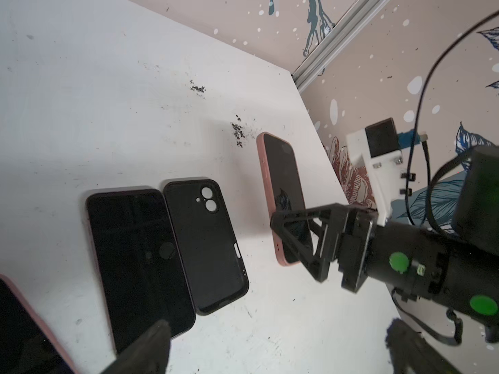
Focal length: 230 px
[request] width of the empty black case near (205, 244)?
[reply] about 75 mm
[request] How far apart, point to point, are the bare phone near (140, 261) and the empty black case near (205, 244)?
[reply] about 72 mm
